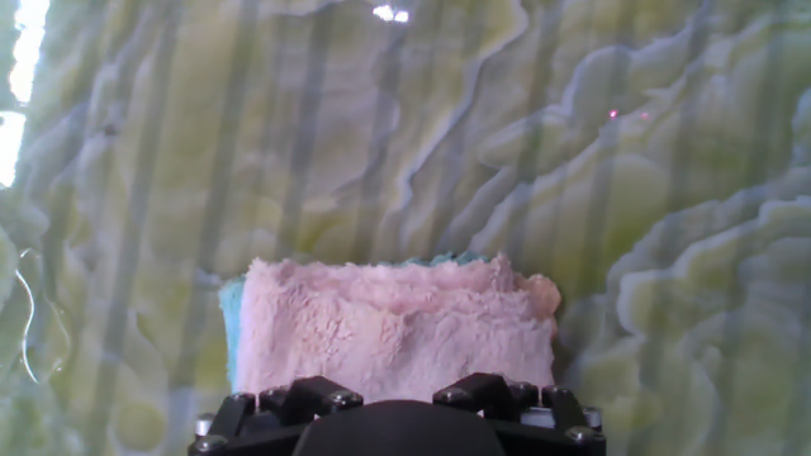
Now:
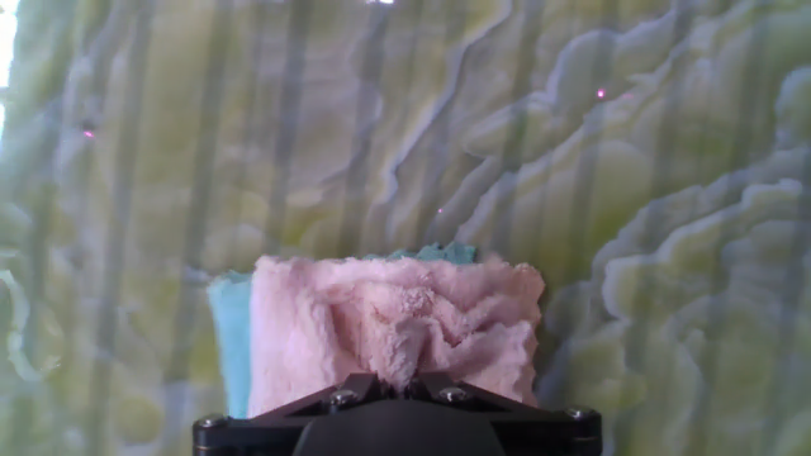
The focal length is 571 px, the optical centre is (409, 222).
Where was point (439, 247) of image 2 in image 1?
[452, 256]
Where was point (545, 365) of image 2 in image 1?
[557, 380]
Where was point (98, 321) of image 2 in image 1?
[108, 323]
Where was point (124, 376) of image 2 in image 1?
[131, 381]
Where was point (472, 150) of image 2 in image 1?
[487, 160]
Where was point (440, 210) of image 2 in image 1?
[454, 220]
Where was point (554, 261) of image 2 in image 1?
[568, 274]
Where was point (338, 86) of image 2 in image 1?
[356, 96]
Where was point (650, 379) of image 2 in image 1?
[667, 398]
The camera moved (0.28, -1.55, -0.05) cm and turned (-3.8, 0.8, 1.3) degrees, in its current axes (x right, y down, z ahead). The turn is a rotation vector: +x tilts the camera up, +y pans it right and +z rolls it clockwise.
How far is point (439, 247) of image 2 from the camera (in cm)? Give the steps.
In image 1: (452, 256)
Lens distortion: small
Without the rotation = (452, 256) rotated by (3.8, -0.8, -1.3) degrees = (444, 217)
Parallax in y = 217 − 247 = -30 px
Pixels from centre = 217 − 222 = -5 px
Depth = (focal length × move down − pixels from centre × move ahead) ÷ parallax = (571 × (-1.55) − (-5) × (-0.05)) ÷ (-30) = (-885.05 − 0.25) ÷ (-30) = -885.3 ÷ (-30) = 29.5 cm
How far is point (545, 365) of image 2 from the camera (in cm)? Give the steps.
In image 1: (557, 380)
Lens distortion: small
Without the rotation = (557, 380) rotated by (3.8, -0.8, -1.3) degrees = (549, 336)
Parallax in y = 336 − 365 = -29 px
Pixels from centre = 336 − 222 = 114 px
Depth = (focal length × move down − pixels from centre × move ahead) ÷ parallax = (571 × (-1.55) − 114 × (-0.05)) ÷ (-29) = (-885.05 − (-5.7)) ÷ (-29) = -879.35 ÷ (-29) = 30.3 cm
